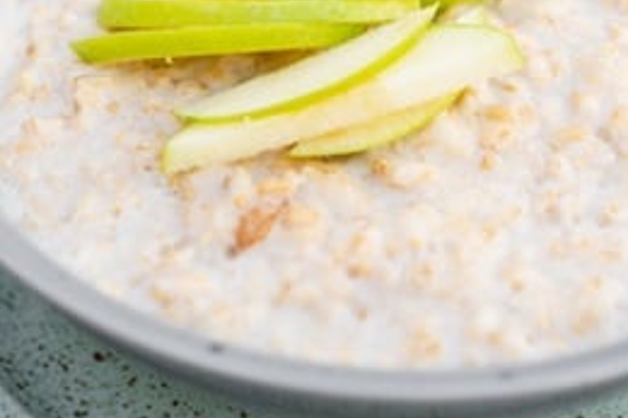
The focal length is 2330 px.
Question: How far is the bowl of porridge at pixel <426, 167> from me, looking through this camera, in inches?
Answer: Somewhere near 15.0 inches.

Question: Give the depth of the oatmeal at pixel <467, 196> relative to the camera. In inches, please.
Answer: That's 14.9 inches.

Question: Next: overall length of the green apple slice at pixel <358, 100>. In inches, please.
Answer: 2.4 inches or so.

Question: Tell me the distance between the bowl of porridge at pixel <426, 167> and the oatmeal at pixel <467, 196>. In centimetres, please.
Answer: Straight line: 0.9 centimetres.

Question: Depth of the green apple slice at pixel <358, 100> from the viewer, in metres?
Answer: 0.383 metres.

